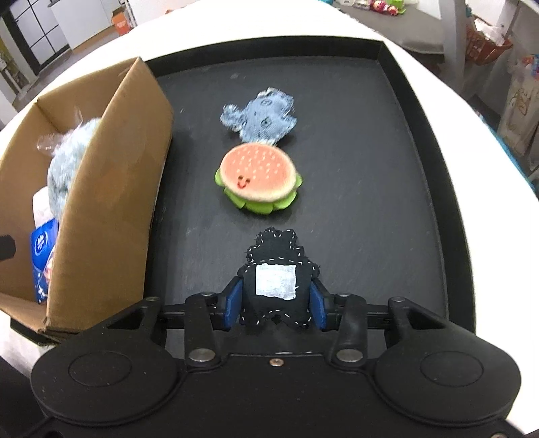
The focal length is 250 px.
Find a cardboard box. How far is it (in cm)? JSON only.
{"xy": [111, 189], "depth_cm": 12.2}
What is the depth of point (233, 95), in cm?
23.8
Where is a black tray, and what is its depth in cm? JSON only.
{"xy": [448, 202], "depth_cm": 16.3}
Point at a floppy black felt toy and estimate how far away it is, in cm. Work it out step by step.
Position in the image: (276, 281)
Edge pixels: (237, 275), (312, 279)
Size in pixels = sqrt((312 - 237)^2 + (279 - 275)^2) = 75 px
Real size ≈ 3.9 cm
Distance from the camera = focal length * real size / size in pixels = 250 * 3.9 / 75 = 13.0 cm
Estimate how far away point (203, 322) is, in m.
0.073
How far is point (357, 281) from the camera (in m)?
0.163
